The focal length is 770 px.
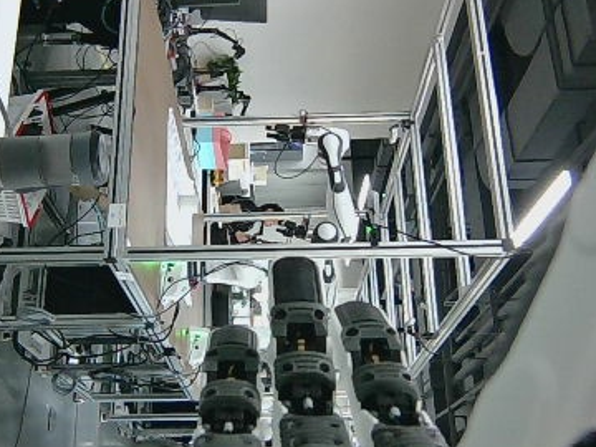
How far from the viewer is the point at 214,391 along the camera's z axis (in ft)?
0.792

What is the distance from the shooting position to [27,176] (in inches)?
39.71

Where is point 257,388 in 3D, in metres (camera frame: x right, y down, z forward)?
(-0.013, 0.051, 0.236)

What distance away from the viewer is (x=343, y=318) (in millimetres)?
293

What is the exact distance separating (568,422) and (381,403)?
0.424 ft

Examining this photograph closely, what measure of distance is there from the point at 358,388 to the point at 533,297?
12.4cm

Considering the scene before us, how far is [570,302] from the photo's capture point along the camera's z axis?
0.115 meters

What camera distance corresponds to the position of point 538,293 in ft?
0.399

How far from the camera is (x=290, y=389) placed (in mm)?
241

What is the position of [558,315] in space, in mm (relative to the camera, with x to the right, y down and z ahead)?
(38, 14, 116)

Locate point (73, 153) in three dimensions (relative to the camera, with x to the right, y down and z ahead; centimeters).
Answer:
(-29.9, -9.4, 100.7)

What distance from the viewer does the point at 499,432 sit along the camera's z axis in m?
0.118

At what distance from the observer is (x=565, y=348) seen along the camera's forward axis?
11.3cm

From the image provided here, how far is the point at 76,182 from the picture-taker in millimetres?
1026
